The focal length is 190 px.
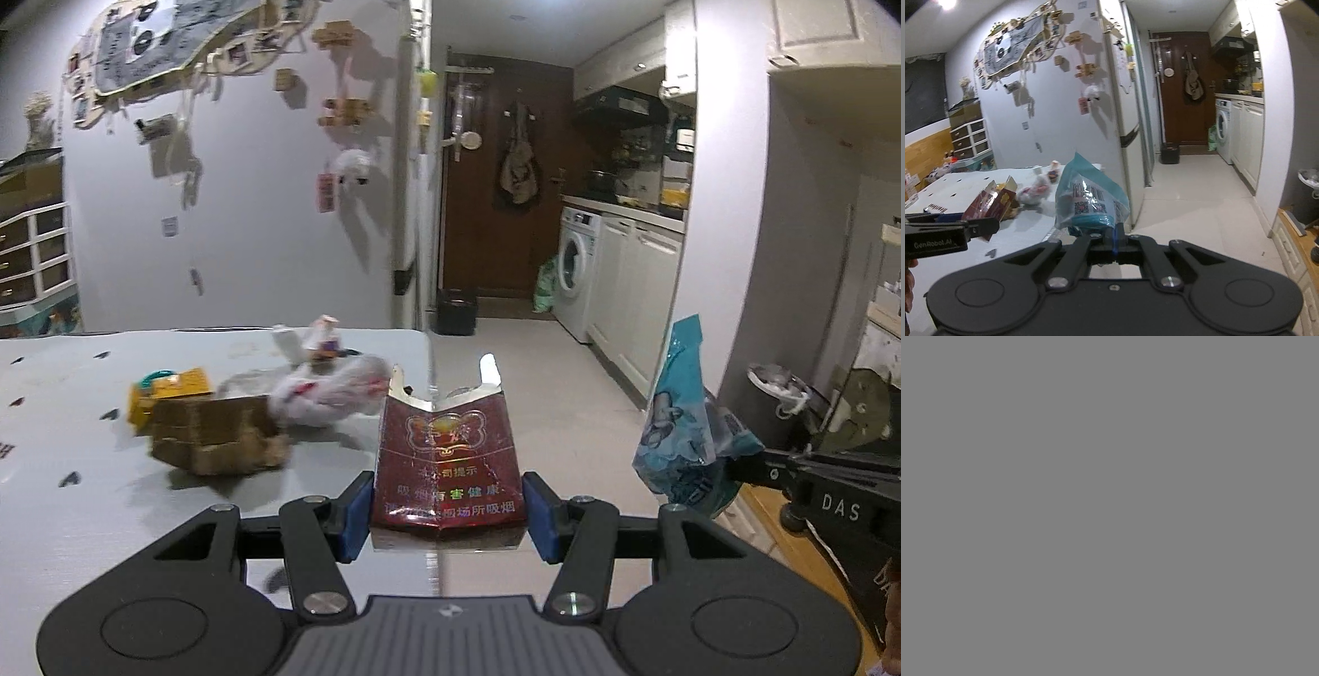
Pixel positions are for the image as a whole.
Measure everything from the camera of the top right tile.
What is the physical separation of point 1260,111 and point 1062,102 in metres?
1.474

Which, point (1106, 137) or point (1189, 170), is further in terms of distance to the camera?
point (1189, 170)

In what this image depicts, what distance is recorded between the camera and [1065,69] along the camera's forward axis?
989mm

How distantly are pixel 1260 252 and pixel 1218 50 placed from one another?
2.442 meters

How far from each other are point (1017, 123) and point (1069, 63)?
59.3cm

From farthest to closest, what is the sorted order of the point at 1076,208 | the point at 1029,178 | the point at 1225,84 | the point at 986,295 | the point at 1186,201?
the point at 1225,84, the point at 1186,201, the point at 1029,178, the point at 1076,208, the point at 986,295

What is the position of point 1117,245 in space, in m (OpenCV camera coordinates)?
(0.001, 0.035, 0.098)

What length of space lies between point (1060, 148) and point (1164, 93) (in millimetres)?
2176

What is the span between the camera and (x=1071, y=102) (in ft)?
3.529

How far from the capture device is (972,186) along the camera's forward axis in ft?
2.065

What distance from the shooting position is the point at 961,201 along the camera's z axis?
20.09 inches

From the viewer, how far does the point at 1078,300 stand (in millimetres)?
48

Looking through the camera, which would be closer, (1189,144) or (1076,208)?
(1076,208)

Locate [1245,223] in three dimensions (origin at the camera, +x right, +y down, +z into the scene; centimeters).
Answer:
(99.0, 34.0, 121.4)

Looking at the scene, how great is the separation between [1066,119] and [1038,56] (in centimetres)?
48.5

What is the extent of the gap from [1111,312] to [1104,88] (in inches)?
43.30

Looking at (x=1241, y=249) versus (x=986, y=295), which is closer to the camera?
(x=986, y=295)

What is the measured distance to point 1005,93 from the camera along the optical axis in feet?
3.780

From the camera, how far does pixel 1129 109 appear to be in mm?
1232

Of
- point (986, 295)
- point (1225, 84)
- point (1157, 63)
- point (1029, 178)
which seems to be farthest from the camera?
point (1157, 63)

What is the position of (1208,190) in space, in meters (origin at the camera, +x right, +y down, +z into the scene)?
(0.905, 0.107, 1.745)

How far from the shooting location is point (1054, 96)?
1084 millimetres

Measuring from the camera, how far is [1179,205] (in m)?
1.611
